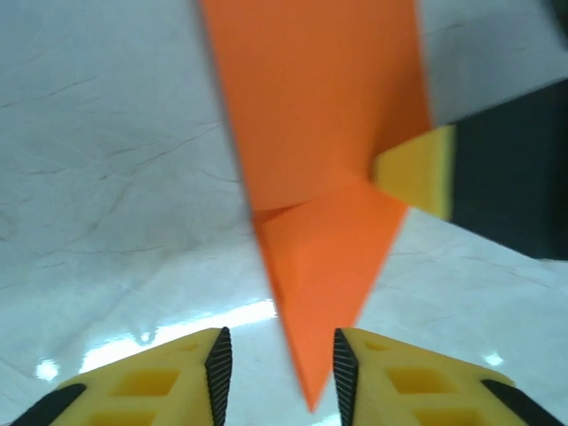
What distance separates point (x=182, y=91) from the camera (cm)? Round it. Reply in plain English. -> Around 13 centimeters.
How far is point (x=254, y=193) from where the picture was taken (cm)? Round it. Reply in plain English. -> 14 centimeters or so.
I want to know how far point (x=233, y=109) is from the camera. Use cm. Round it. Reply in plain English. -> 14 centimeters, roughly.
Depth of point (x=435, y=150) from the viewer (cm)? Round it. Reply in plain English. -> It's about 13 centimeters away.
